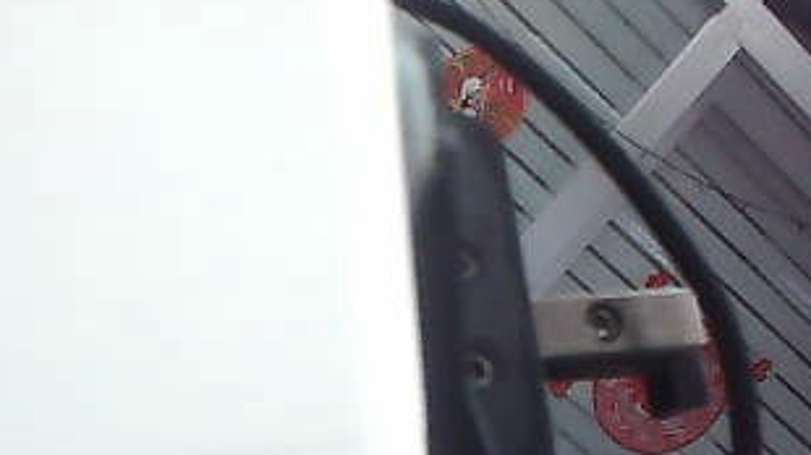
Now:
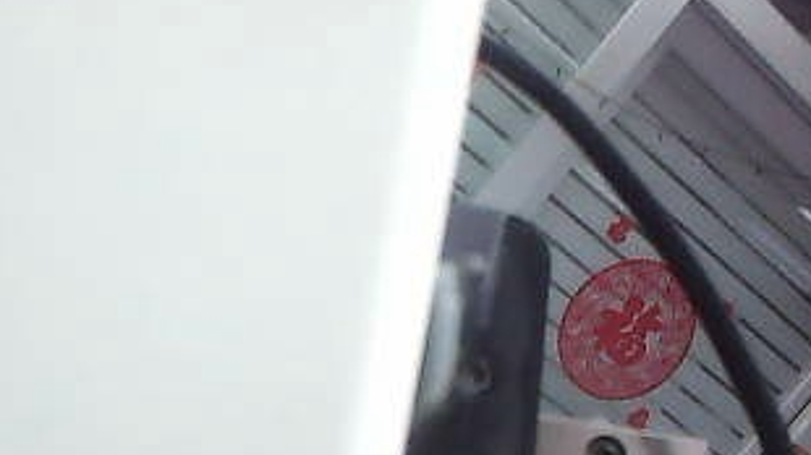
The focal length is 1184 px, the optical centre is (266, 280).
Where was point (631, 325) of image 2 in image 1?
hidden
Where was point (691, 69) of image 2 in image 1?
[735, 124]
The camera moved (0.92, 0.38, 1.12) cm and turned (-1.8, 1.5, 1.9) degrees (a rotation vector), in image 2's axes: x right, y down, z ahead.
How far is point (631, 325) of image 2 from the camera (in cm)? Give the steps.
Same point in image 1: hidden, so can't triangulate
Depth by eye ≈ 215.0 cm
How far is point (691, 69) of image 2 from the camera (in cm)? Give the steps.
Same point in image 1: (735, 124)
Lens distortion: small
With the camera's turn undone = (735, 124) rotated by (1.8, -1.5, -1.9) degrees = (696, 73)
Disparity in x = 696 − 691 = 5 px, too small to triangulate
Depth by eye ≈ 202.2 cm
